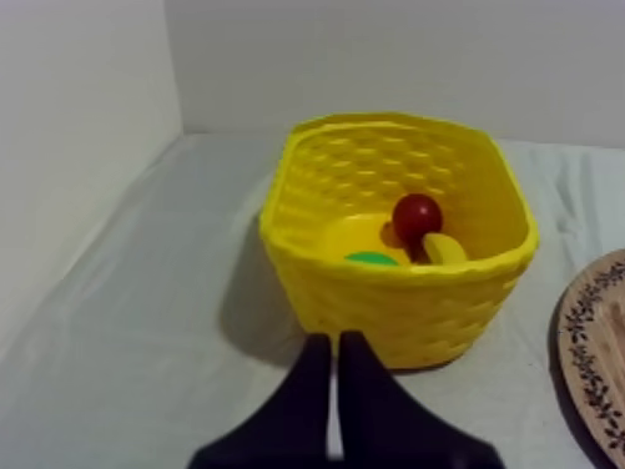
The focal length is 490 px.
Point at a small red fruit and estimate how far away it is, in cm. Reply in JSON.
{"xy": [417, 213], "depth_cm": 46.1}
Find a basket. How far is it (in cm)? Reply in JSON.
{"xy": [362, 159], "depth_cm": 49.6}
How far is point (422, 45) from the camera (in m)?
0.64
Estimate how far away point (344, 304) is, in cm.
31.1
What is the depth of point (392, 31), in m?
0.64
